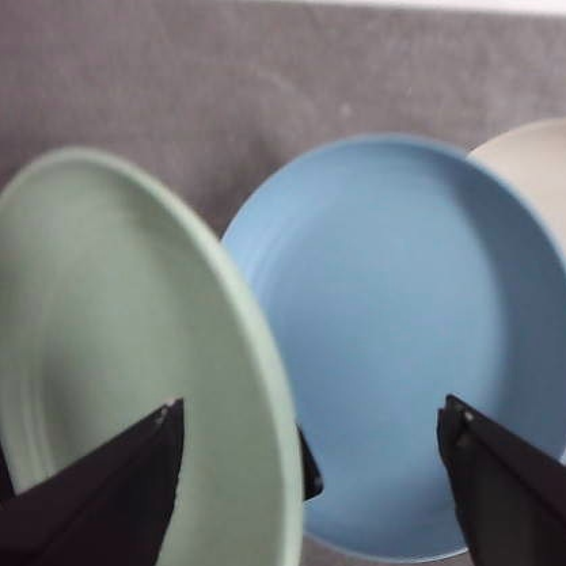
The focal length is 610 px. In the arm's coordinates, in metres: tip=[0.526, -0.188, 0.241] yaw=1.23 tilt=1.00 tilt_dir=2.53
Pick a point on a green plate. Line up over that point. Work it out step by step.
Green plate: pixel (99, 334)
Spot straight below the gripper: (237, 488)
Gap right in the image ≈ -0.044 m
Gap up in the image ≈ 0.069 m
Image right, in the arm's axes = (cos(yaw), sin(yaw)) = (cos(1.23), sin(1.23)) = (0.334, 0.942)
Image up, in the arm's axes = (-sin(yaw), cos(yaw)) = (-0.942, 0.334)
Move = gap right × image right + gap up × image up = -0.044 × (0.334, 0.942) + 0.069 × (-0.942, 0.334) = (-0.080, -0.018) m
New position = tip + move = (0.526, -0.188) + (-0.080, -0.018) = (0.446, -0.206) m
Distance to move = √((-0.080)² + (-0.018)²) = 0.082 m
Lined up before moving (within 0.02 m)? 0.082 ≥ 0.02, so no
